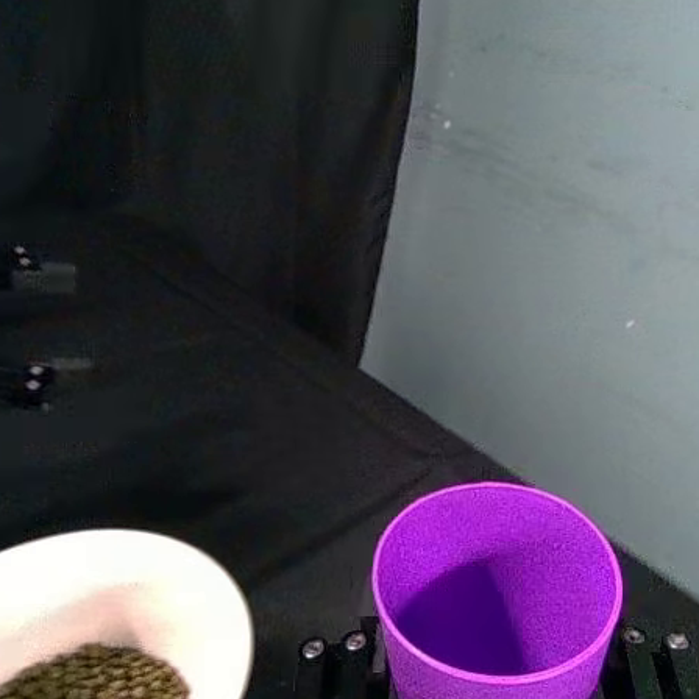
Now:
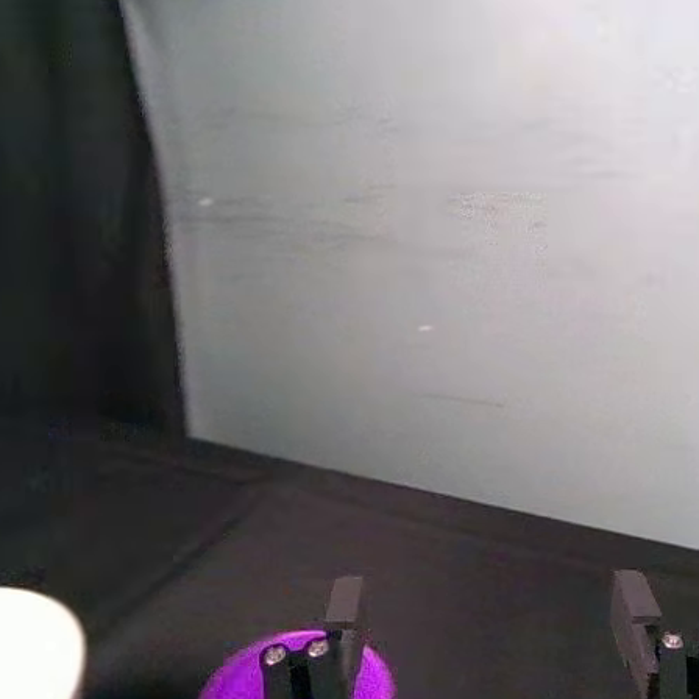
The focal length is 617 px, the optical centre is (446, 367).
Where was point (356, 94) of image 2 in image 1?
[642, 50]
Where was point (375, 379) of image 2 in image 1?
[559, 355]
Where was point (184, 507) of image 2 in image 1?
[356, 460]
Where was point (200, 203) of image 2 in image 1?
[441, 125]
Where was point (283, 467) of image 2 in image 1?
[454, 445]
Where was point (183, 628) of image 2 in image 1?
[332, 599]
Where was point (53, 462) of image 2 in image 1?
[253, 367]
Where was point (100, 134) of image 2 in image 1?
[366, 35]
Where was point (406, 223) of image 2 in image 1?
[649, 208]
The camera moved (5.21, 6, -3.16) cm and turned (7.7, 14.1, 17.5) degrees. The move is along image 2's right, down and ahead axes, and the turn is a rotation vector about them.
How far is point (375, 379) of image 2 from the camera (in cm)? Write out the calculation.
Same point in image 1: (559, 355)
Lens distortion: small
With the camera's turn undone = (559, 355) rotated by (-7.7, -14.1, -17.5) degrees = (412, 427)
Parallax in y = 427 - 379 = 48 px
Pixels from centre = 427 - 367 = 60 px
Depth = (focal length × move down - pixels from centre × move ahead) / parallax = (617 × 6 - 60 × (-3.16)) / 48 = (3702 - (-189.6)) / 48 = 3891.6 / 48 = 81.1 cm
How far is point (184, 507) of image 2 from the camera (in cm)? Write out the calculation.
Same point in image 1: (356, 460)
Lens distortion: small
With the camera's turn undone = (356, 460) rotated by (-7.7, -14.1, -17.5) degrees = (238, 605)
Parallax in y = 605 - 507 = 98 px
Pixels from centre = 605 - 367 = 238 px
Depth = (focal length × move down - pixels from centre × move ahead) / parallax = (617 × 6 - 238 × (-3.16)) / 98 = (3702 - (-752.08)) / 98 = 4454.08 / 98 = 45.4 cm
